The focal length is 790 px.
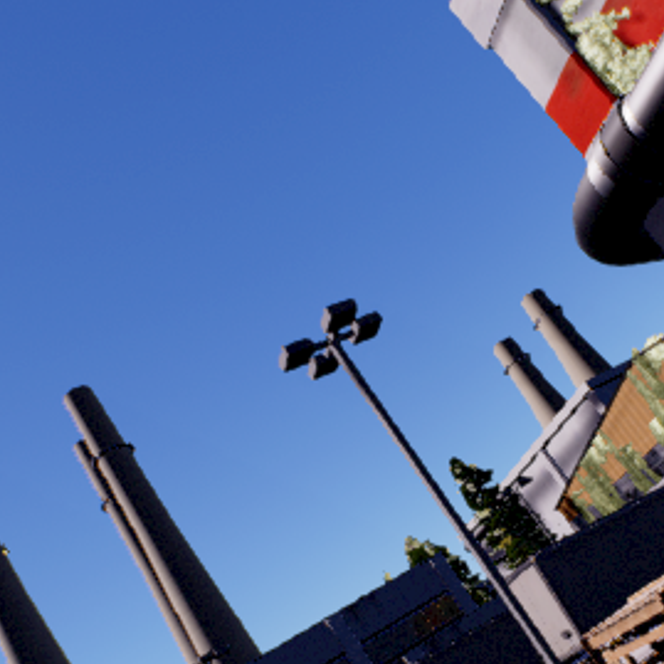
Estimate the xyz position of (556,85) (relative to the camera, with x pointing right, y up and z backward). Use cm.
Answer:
(337, 348, -1213)

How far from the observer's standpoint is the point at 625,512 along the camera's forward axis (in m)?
22.0

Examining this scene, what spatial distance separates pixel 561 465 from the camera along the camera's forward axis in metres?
66.9

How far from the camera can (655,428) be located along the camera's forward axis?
116 feet

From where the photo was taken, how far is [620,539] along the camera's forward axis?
70.2 feet

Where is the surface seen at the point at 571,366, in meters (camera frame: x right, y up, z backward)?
(22.07, -3.51, -70.72)

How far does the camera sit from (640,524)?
71.5 feet

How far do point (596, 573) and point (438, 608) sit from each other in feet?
95.6

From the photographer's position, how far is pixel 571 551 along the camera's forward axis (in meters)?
20.9

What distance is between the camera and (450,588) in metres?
48.2

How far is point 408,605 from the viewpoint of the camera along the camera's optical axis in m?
47.3

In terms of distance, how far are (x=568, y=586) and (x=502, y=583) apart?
6.63 metres

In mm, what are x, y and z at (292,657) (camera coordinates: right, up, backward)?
(-2311, -19252, -44239)

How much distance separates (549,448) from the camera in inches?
2665
